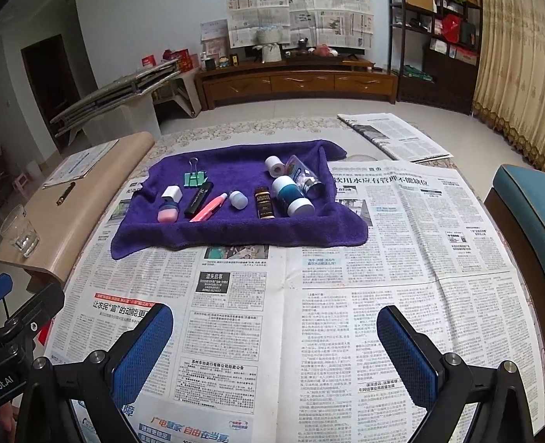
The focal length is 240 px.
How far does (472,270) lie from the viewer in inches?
9.79

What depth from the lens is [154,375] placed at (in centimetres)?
20.6

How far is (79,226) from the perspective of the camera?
1.198 ft

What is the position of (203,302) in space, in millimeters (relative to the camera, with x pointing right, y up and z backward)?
(-84, -96, -270)

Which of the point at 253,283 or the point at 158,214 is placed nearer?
the point at 253,283

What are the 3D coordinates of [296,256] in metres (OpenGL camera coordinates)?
(0.030, -0.045, -0.305)

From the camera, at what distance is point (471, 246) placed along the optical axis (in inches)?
10.86

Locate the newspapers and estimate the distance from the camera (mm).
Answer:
[348,303], 251 mm

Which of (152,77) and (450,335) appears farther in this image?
(152,77)

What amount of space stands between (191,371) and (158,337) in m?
0.17

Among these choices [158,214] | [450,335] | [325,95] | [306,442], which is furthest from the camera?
[325,95]

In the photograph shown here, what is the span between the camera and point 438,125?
5.183 ft

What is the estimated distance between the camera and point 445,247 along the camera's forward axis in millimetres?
281

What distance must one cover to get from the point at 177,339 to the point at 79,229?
32.7 centimetres

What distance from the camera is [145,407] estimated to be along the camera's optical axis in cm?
17.7

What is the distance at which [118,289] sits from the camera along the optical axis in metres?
0.29

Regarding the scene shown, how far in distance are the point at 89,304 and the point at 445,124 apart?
8.110 feet

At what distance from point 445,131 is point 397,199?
1814 millimetres
